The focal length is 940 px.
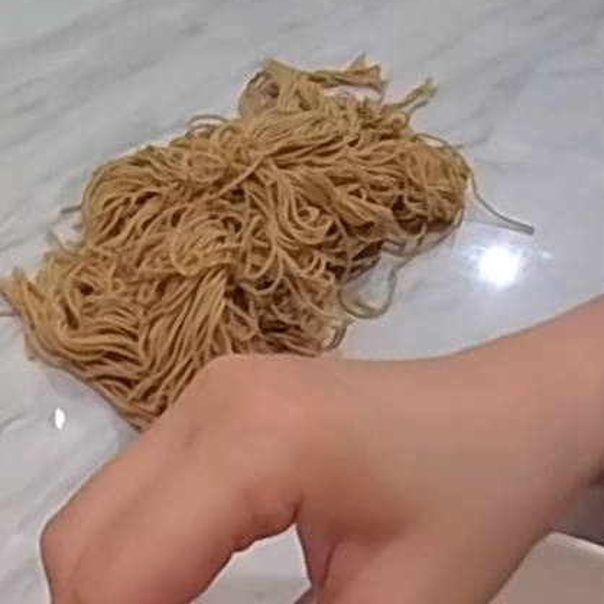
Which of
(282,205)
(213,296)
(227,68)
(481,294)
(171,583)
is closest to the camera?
(171,583)

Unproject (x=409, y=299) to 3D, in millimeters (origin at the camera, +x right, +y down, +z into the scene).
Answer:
(55, -2, 500)

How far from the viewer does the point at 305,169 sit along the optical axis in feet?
1.53

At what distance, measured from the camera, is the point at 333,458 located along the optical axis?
0.20 m

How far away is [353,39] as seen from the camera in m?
0.64

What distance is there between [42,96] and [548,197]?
1.025 ft

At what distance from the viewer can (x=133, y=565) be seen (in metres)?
0.19

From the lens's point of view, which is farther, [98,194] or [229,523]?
[98,194]

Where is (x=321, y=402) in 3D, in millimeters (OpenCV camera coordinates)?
(4, 21, 206)

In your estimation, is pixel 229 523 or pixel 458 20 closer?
pixel 229 523

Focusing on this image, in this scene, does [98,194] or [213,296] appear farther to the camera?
[98,194]

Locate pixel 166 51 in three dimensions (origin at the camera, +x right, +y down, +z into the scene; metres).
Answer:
(-0.091, -0.168, 0.616)

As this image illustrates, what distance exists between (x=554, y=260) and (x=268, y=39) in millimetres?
249

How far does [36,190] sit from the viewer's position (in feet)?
1.74

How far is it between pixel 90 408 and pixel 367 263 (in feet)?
0.55

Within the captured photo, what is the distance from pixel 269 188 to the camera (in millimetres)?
450

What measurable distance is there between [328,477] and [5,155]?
1.346ft

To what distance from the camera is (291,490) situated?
0.20m

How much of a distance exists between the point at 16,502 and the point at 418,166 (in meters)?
0.26

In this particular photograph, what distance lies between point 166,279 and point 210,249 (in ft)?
0.08

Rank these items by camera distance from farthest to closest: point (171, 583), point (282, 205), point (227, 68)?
1. point (227, 68)
2. point (282, 205)
3. point (171, 583)

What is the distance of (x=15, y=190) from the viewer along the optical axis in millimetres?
528

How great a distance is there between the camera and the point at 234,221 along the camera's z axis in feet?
1.45
